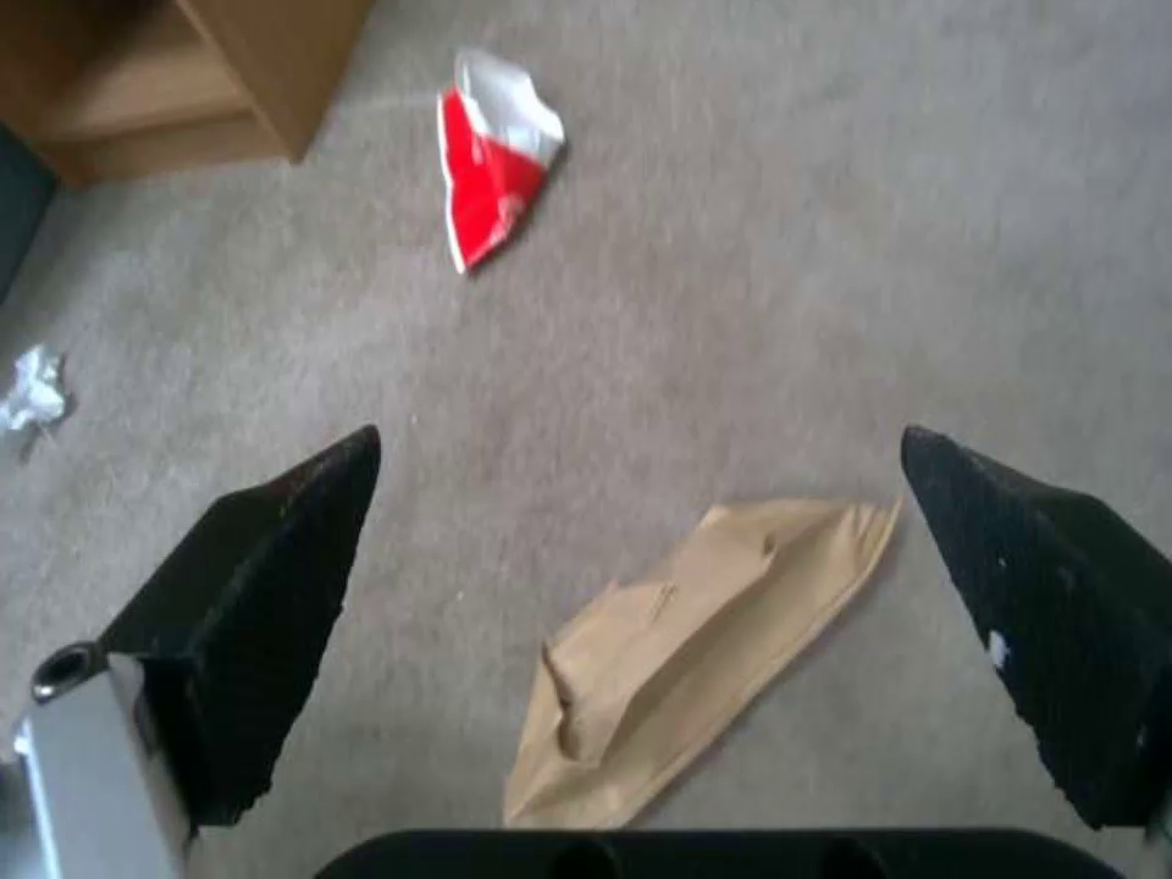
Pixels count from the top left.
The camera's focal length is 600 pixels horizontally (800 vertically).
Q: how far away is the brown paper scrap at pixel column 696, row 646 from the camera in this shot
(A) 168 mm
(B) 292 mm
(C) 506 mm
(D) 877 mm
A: B
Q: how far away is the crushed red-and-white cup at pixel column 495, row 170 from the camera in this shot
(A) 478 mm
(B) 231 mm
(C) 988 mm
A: A
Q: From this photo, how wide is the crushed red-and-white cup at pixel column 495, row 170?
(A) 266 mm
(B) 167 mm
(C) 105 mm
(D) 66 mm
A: C
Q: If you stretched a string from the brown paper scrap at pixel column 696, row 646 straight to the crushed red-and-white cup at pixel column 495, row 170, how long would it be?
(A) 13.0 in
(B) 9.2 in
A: A
